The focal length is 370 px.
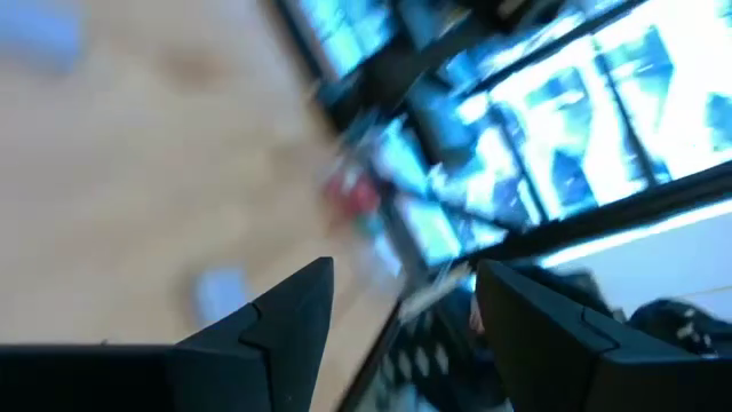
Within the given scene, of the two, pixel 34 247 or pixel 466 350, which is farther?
pixel 466 350

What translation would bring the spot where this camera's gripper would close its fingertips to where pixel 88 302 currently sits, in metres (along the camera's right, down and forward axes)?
(-0.225, 0.052, 0.170)

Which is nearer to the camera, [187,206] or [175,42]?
[187,206]

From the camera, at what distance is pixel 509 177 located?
10.838 feet

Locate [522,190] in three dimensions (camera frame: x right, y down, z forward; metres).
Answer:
(1.355, -0.170, 3.278)

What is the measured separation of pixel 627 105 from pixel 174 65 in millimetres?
3319

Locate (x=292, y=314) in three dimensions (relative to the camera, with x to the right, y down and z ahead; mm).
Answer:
(-15, 20, 70)

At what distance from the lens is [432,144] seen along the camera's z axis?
3.224 ft

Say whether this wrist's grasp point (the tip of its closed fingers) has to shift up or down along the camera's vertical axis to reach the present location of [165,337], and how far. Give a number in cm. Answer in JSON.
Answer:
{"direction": "down", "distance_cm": 9.1}

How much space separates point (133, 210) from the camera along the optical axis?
33.4 cm

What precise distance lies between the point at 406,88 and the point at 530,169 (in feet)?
9.557

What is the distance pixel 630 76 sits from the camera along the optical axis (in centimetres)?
277.3

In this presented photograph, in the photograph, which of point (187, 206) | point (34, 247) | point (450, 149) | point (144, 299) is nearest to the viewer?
point (34, 247)

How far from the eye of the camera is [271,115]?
56.7 cm

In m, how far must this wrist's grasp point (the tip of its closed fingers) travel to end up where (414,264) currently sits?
0.647

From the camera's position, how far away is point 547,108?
3062mm

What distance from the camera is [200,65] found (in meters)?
0.478

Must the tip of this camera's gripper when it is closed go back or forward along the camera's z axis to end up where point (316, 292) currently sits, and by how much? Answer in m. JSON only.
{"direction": "back", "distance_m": 0.026}

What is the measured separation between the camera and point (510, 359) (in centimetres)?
8.4

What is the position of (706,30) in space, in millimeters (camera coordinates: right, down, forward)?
(2339, -1245, 2551)

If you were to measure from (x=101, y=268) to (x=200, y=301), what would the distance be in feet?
0.293

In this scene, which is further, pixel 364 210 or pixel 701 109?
pixel 701 109

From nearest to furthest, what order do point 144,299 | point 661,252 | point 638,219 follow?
point 144,299 → point 638,219 → point 661,252

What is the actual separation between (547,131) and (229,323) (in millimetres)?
3460

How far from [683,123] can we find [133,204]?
3531 millimetres

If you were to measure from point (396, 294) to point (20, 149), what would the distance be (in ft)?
1.800

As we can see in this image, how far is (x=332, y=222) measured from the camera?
59.5 cm
